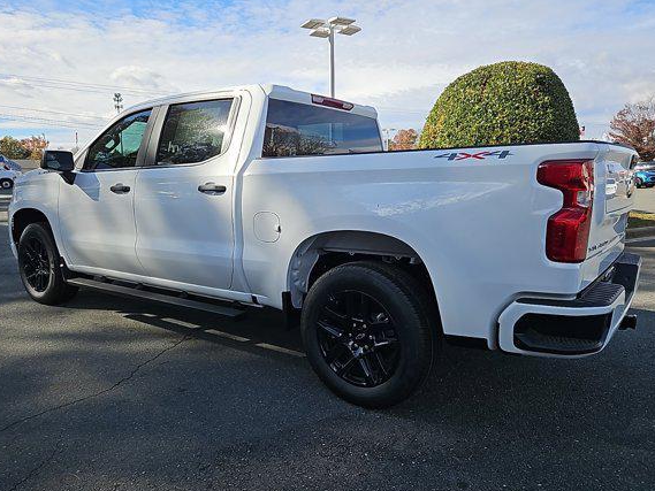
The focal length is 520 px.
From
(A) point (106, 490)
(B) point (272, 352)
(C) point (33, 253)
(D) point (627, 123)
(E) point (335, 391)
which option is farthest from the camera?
(D) point (627, 123)

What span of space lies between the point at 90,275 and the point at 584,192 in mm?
4249

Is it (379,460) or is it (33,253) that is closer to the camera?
(379,460)

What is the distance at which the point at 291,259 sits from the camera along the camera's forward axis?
3254 mm

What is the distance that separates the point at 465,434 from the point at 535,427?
41 centimetres

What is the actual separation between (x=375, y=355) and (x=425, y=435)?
1.66 ft

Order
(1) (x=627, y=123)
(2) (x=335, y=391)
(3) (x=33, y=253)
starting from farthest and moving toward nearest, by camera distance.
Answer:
(1) (x=627, y=123), (3) (x=33, y=253), (2) (x=335, y=391)

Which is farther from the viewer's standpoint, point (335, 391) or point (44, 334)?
point (44, 334)

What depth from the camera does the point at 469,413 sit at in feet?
9.95

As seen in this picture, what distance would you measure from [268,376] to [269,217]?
1.09 metres

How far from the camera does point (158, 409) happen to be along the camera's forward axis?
3.06 metres

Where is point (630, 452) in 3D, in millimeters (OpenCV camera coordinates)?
(1503, 1030, 2617)

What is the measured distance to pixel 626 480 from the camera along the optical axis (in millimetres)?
2392

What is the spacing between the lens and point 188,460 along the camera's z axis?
2546 millimetres

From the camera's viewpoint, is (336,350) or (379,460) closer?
(379,460)

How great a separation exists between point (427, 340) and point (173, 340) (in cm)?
230

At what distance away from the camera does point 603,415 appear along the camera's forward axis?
3.00 meters

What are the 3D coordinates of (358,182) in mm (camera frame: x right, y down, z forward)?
(172, -351, 2904)

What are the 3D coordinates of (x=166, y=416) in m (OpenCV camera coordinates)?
(-0.93, 0.99, 2.98)

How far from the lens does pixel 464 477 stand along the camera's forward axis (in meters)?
2.42

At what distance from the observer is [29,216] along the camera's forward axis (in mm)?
5284

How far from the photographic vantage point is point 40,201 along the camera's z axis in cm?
493

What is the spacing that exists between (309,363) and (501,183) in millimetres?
1826
